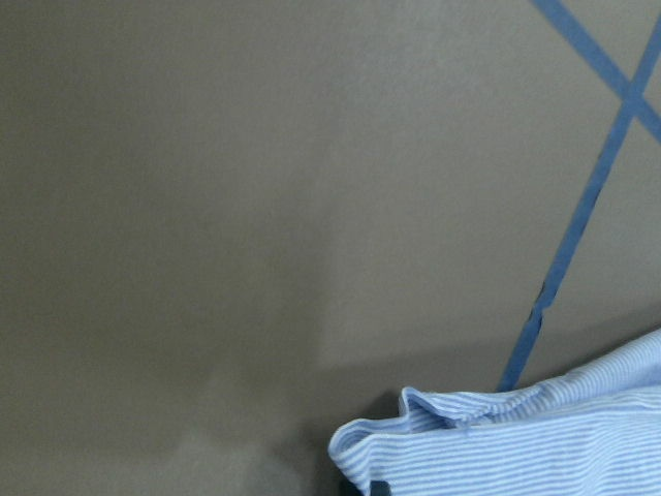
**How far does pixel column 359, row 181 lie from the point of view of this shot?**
17.1 cm.

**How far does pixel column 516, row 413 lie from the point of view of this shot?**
19.6 cm.

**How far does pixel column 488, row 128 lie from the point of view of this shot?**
19.2 cm.

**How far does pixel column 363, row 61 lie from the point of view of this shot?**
16.6 cm.

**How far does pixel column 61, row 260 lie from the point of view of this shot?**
13.4 cm.

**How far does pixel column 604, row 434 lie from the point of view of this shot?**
20.5 cm.

